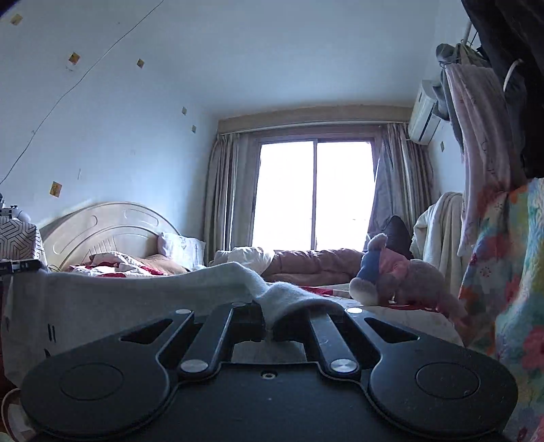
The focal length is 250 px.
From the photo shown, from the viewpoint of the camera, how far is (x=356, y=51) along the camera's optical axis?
1998mm

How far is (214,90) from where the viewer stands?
2675mm

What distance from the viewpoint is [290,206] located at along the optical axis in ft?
9.291

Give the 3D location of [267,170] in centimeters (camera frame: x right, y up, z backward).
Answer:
(-0.6, 75.0, -300.6)

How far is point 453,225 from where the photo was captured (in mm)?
940

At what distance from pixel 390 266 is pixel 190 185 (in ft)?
7.983

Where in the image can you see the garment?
(101, 292)

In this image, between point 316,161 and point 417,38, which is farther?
point 316,161

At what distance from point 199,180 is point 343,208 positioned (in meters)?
1.682

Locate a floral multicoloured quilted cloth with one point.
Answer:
(503, 272)

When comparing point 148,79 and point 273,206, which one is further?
point 273,206

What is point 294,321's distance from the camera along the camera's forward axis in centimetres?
9.4

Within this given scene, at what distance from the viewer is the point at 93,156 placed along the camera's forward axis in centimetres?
158.8

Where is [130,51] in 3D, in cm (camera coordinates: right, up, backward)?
(-131.0, 173.3, -170.0)

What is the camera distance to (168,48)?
1.997 meters

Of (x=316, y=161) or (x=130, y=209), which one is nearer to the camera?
(x=130, y=209)

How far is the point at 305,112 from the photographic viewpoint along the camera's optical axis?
291.3 centimetres

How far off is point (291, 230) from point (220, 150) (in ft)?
4.512

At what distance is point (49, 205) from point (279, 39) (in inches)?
96.96
